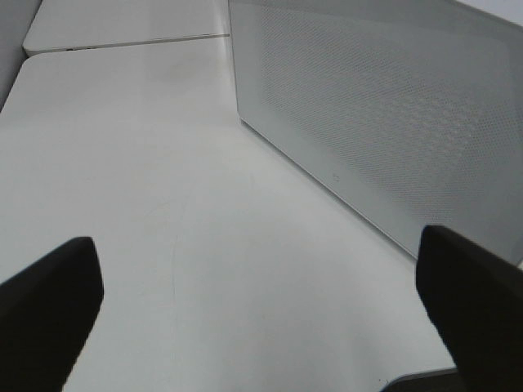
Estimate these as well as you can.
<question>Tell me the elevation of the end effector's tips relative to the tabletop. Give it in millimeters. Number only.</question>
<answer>258</answer>
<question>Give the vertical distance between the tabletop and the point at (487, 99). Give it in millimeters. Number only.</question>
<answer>204</answer>
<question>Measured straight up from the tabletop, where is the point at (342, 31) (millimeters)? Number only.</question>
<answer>200</answer>
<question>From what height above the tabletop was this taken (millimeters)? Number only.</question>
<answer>370</answer>
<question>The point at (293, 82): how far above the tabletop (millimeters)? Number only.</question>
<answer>122</answer>
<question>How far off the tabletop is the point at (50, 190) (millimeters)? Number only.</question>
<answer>0</answer>
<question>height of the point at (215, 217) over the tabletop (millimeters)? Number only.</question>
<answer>0</answer>
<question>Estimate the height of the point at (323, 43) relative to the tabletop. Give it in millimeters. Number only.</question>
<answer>181</answer>
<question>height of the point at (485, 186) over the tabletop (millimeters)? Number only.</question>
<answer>141</answer>
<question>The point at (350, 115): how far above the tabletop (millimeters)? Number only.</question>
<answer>128</answer>
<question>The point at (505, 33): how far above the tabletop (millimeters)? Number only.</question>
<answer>247</answer>
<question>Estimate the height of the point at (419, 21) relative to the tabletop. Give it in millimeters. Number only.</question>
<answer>233</answer>
